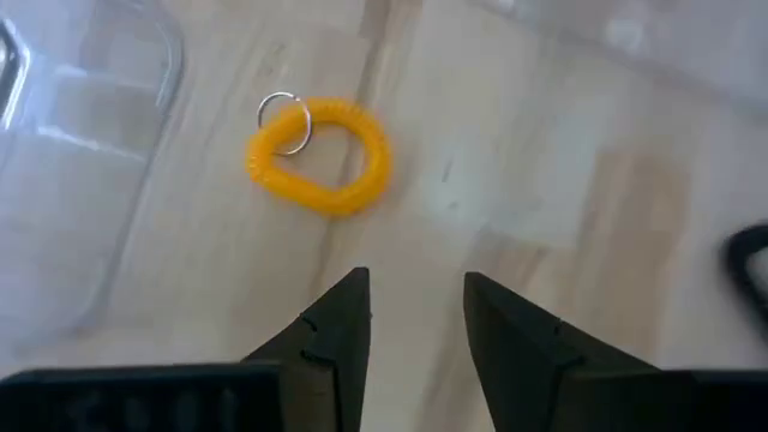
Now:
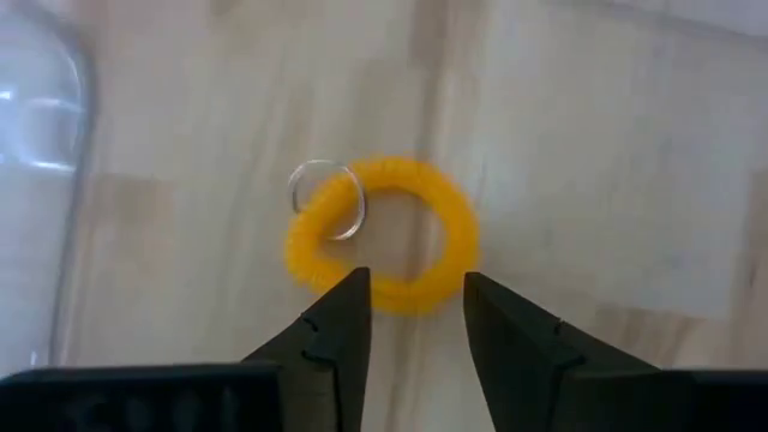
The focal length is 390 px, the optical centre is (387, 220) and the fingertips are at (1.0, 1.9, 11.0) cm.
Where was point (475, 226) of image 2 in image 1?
[392, 157]
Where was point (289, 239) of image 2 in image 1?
[250, 150]
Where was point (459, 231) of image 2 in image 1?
[379, 160]
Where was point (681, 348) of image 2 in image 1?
[534, 272]
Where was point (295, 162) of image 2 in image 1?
[264, 93]
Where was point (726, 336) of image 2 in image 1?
[571, 265]
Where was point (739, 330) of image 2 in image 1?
[579, 262]
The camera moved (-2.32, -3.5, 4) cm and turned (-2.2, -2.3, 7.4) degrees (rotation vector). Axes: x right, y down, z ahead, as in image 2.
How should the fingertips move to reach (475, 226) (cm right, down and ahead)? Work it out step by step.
Same point in image 1: (392, 157)
Lens distortion: small
With the camera's turn undone = (392, 157) rotated by (2.2, 2.3, -7.4) degrees = (399, 140)
Shift in y = 140 - 226 = -86 px
Pixels from centre = 140 - 220 = -80 px
Depth = (focal length · move down - pixels from centre · move ahead) / shift = (390 · (-3.5) - (-80) · 4) / (-86) = (-1365 - (-320)) / (-86) = -1045 / (-86) = 12.2 cm
Right of the camera = (x - centre x) · depth / focal length = (475 - 387) · 12.2 / 390 = 2.8 cm
Down from the camera = (y - centre y) · depth / focal length = (226 - 220) · 12.2 / 390 = 0.2 cm
From the fingertips = (right, down, depth) - fingertips = (2.8, 0.2, 12.2) - (1.0, 1.9, 11.0) = (1.8, -1.7, 1.2) cm
Between the fingers? no
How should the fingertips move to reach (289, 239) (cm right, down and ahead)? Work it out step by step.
Same point in image 1: (250, 150)
Lens distortion: small
With the camera's turn undone = (250, 150) rotated by (2.2, 2.3, -7.4) degrees = (258, 153)
Shift in y = 153 - 239 = -86 px
Pixels from centre = 153 - 220 = -67 px
Depth = (focal length · move down - pixels from centre · move ahead) / shift = (390 · (-3.5) - (-67) · 4) / (-86) = (-1365 - (-268)) / (-86) = -1097 / (-86) = 12.8 cm
Right of the camera = (x - centre x) · depth / focal length = (289 - 387) · 12.8 / 390 = -3.2 cm
Down from the camera = (y - centre y) · depth / focal length = (239 - 220) · 12.8 / 390 = 0.6 cm
From the fingertips = (right, down, depth) - fingertips = (-3.2, 0.6, 12.8) - (1.0, 1.9, 11.0) = (-4.2, -1.3, 1.8) cm
Between the fingers? no
